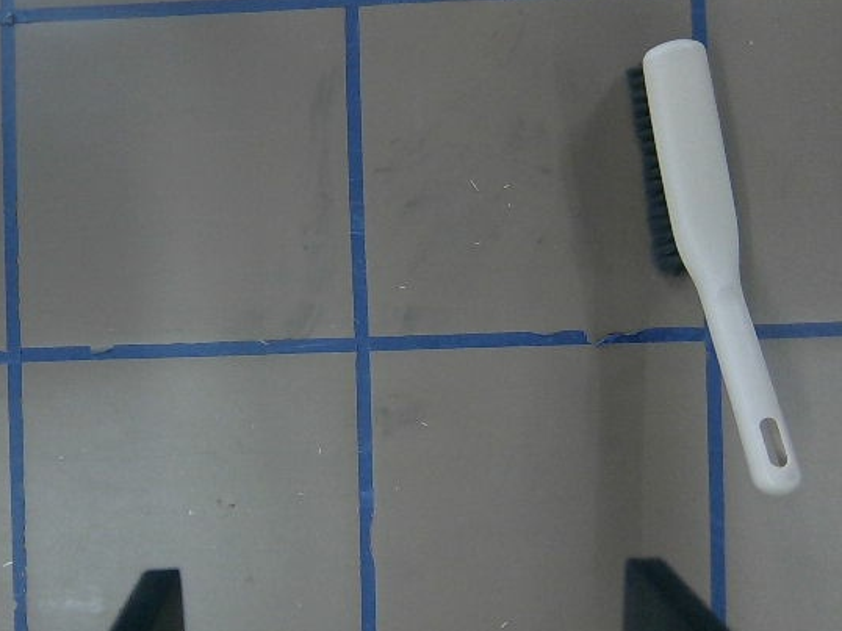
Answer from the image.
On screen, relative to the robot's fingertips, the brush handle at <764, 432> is higher.
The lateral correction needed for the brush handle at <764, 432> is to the right.
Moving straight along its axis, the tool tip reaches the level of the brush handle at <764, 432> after 0.248 metres.
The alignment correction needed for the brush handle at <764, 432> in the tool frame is 0.222 metres right and 0.032 metres down.
